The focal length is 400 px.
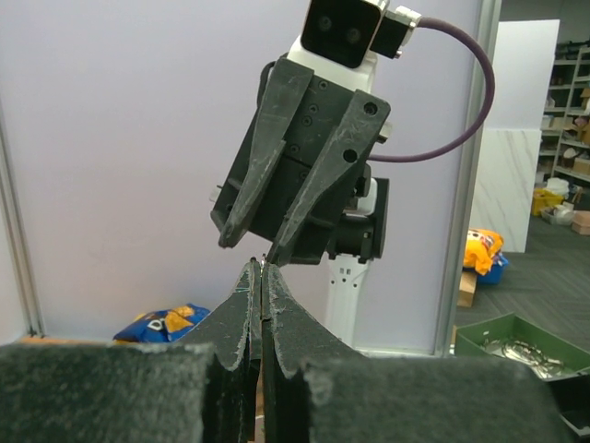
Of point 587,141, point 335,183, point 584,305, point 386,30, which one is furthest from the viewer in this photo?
point 587,141

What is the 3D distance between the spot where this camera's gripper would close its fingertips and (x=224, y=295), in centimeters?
82.0

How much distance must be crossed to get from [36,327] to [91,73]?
667 millimetres

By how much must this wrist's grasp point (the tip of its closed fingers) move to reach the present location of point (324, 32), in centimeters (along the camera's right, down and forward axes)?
(3.0, -13.1, 9.0)

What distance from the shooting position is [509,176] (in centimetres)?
382.6

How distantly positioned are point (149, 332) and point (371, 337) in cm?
49.9

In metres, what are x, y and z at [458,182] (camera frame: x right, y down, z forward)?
(0.325, -0.078, 0.822)

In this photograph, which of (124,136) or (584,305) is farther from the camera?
(584,305)

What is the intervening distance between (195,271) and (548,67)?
3.86 m

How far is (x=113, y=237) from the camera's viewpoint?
0.92 meters

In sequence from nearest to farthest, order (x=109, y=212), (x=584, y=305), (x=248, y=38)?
1. (x=248, y=38)
2. (x=109, y=212)
3. (x=584, y=305)

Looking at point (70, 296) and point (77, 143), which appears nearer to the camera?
point (77, 143)

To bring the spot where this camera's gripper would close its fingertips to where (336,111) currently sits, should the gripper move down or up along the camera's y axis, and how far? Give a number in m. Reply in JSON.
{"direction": "up", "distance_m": 0.083}

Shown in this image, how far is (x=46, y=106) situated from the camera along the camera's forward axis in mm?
834

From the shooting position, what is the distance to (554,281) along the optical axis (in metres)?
3.31

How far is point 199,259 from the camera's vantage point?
0.92 metres

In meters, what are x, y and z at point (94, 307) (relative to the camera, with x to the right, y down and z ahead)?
(-0.512, 0.220, 0.974)

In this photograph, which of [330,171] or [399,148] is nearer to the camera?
[330,171]

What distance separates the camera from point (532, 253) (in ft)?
12.81

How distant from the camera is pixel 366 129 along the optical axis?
8.69 inches

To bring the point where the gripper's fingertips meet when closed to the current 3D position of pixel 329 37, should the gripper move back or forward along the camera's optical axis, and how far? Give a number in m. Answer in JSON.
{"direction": "forward", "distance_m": 0.091}

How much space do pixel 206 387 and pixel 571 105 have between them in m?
6.83

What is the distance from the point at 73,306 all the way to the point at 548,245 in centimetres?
442.3

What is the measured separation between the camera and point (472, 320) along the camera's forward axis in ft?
8.82

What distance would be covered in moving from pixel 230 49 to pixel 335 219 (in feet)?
2.17

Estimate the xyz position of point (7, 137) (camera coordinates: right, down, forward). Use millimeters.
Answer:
(-659, -194, 861)

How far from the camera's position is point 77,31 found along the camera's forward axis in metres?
0.79
